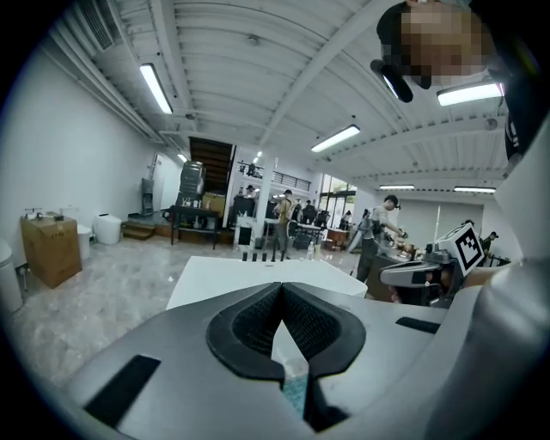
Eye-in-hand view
Prompt: What is the distance between point (197, 281) and point (190, 285), measured point to point?
Options: 0.01 metres | 0.02 metres | 0.03 metres | 0.07 metres
Response: 0.07 metres

Prompt: What is the distance between point (231, 129) and point (201, 212), measured point to point?
Options: 1.29 metres | 2.18 metres
Response: 2.18 metres

Prompt: What is the distance between point (313, 213) and point (196, 163), measured point to point?
Options: 3.97 metres | 7.94 metres
Response: 3.97 metres

Prompt: Give the range difference of point (313, 213) relative to point (197, 281).
Options: 1.16 metres | 2.11 metres | 3.82 metres
Response: 3.82 metres

Prompt: Check whether point (196, 163) lies at a greater depth than point (201, 212).
Options: Yes | No
Response: Yes

